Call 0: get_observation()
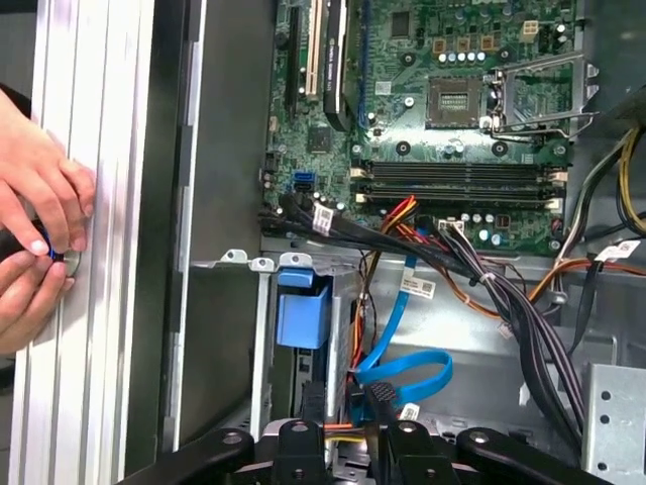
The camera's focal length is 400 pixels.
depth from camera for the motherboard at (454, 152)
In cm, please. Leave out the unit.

32.1

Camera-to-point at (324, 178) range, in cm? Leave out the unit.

34.4

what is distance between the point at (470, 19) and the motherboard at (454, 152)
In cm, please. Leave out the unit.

10.8

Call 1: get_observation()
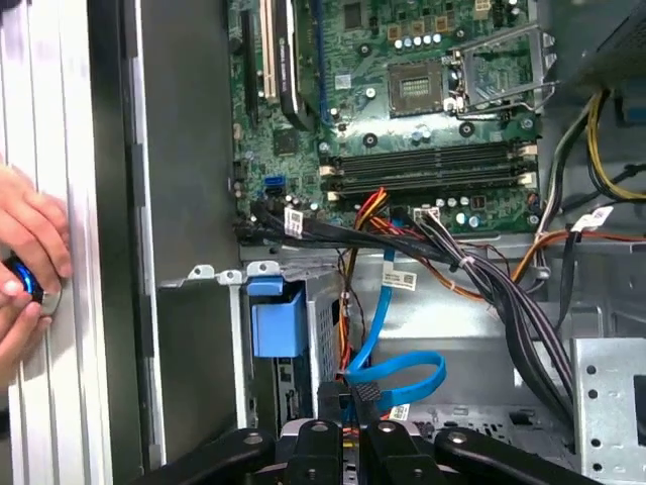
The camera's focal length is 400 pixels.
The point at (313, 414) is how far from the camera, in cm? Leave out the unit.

20.6

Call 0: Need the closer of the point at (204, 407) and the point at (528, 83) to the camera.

point at (204, 407)

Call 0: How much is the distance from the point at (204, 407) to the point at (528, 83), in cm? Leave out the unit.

33.6

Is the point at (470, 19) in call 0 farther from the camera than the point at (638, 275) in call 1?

Yes

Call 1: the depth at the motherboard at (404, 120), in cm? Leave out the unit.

31.9

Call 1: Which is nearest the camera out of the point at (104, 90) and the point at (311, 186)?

point at (104, 90)

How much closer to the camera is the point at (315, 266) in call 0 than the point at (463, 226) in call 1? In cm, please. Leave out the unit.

10.1

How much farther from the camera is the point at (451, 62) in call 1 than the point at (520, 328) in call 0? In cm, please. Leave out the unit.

7.1

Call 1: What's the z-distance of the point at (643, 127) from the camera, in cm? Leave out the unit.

28.9

